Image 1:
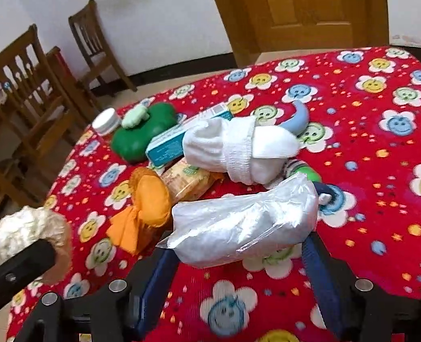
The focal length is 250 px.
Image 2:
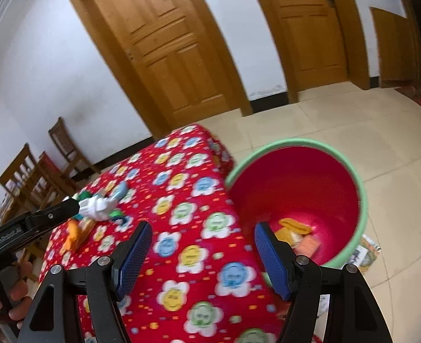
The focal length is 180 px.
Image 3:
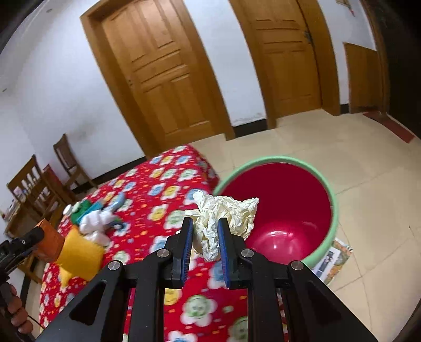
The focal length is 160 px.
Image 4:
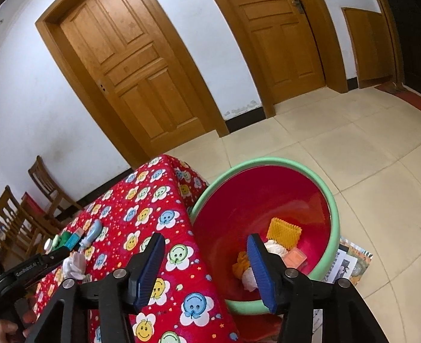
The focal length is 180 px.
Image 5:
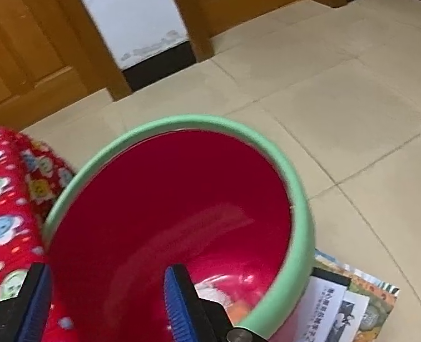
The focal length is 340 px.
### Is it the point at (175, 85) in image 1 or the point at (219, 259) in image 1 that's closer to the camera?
The point at (219, 259) in image 1 is closer to the camera.

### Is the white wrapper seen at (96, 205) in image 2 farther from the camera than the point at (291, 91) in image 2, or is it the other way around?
My answer is the point at (291, 91) in image 2.

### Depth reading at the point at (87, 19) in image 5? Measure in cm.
129.8 centimeters from the camera.

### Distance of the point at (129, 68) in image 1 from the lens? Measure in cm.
195.4 centimeters.

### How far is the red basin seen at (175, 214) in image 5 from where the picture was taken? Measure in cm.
It's about 40.1 centimeters away.

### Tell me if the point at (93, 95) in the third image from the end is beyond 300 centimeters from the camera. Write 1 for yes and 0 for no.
0

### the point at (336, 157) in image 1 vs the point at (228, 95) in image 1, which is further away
The point at (228, 95) in image 1, it's more distant.

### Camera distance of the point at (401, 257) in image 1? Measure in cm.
Approximately 11.3 centimeters.

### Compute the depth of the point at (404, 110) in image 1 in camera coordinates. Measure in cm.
Somewhere near 18.3 centimeters.

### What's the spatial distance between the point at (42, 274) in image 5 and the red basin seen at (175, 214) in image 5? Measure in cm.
They're about 30.4 centimeters apart.

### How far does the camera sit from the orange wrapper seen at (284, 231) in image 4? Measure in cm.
Its depth is about 39.1 centimeters.

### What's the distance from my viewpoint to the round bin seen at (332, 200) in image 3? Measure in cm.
Around 20.2 centimeters.

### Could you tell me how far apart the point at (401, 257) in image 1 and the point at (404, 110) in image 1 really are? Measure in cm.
Just about 15.2 centimeters.

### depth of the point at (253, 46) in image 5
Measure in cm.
Roughly 159.2 centimeters from the viewpoint.

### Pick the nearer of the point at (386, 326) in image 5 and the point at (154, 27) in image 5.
The point at (386, 326) in image 5 is nearer the lens.

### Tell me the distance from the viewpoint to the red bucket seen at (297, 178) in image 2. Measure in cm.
The red bucket seen at (297, 178) in image 2 sits about 34.4 centimeters away.

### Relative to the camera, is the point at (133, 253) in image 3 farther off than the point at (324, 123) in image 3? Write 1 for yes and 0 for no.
0

